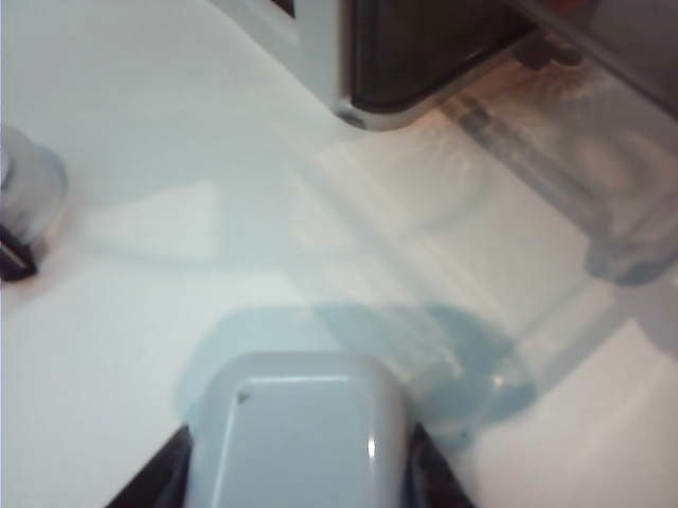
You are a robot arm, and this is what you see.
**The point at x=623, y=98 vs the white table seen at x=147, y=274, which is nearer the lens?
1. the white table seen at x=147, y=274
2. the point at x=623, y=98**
1

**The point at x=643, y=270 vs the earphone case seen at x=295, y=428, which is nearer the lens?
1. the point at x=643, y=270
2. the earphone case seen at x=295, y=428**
2

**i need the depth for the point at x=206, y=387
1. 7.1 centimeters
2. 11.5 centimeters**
2

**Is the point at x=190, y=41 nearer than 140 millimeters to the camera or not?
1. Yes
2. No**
2

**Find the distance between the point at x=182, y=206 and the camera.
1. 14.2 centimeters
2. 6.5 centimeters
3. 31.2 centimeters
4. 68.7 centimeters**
1

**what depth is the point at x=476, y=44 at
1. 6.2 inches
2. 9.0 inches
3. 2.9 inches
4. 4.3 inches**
1

